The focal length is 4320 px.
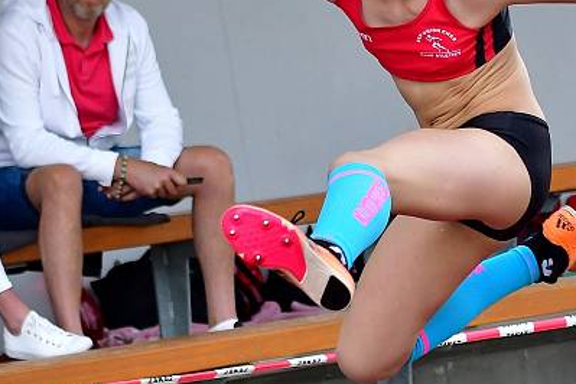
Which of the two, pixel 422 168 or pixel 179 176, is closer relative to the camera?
pixel 422 168

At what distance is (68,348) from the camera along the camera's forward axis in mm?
13893

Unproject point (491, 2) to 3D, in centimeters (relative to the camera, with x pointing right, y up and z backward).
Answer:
(45, 42, -958)

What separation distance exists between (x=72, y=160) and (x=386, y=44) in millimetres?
4905

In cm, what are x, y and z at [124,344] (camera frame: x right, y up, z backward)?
(-59, -55, -1553)

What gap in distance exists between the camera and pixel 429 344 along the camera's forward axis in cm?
1027

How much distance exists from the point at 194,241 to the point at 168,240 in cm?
16

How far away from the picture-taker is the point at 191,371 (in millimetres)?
13625

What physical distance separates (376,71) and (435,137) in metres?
10.3

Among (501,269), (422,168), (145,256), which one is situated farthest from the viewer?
(145,256)

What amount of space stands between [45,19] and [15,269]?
35.0 inches

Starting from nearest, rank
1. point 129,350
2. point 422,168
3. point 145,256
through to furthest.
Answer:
1. point 422,168
2. point 129,350
3. point 145,256

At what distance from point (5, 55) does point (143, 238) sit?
0.80 meters

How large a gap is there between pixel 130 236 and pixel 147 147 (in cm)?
32

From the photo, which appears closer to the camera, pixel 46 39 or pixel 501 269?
pixel 501 269

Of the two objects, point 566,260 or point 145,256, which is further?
point 145,256

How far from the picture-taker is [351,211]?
27.5 feet

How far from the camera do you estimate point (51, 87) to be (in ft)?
49.7

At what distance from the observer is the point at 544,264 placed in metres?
10.6

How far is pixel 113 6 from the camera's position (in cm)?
1560

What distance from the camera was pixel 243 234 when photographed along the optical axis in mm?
8096

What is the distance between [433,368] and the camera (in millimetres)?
15526

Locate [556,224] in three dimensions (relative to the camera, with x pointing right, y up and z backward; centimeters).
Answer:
(67, -8, -1072)
